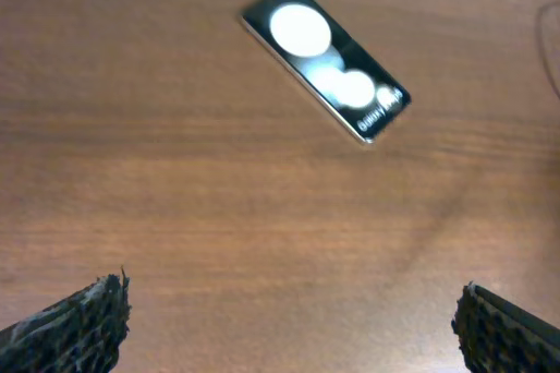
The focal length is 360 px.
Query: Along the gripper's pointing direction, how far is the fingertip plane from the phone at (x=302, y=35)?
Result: 28.0 cm.
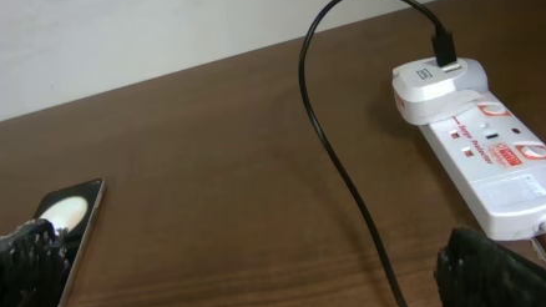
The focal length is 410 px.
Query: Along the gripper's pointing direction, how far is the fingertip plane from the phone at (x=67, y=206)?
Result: 24.8 cm.
